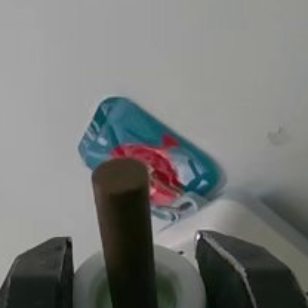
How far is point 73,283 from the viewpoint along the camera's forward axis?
0.084m

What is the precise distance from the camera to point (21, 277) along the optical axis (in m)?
0.077

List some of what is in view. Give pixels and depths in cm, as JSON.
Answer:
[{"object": "brown wick", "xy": [120, 231], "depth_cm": 8.0}]

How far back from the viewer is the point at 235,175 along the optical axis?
1.005 ft

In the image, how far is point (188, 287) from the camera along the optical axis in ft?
0.285

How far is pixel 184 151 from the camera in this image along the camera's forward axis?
31.1 cm

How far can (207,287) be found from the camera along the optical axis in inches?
3.63

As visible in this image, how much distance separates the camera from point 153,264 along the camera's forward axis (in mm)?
85
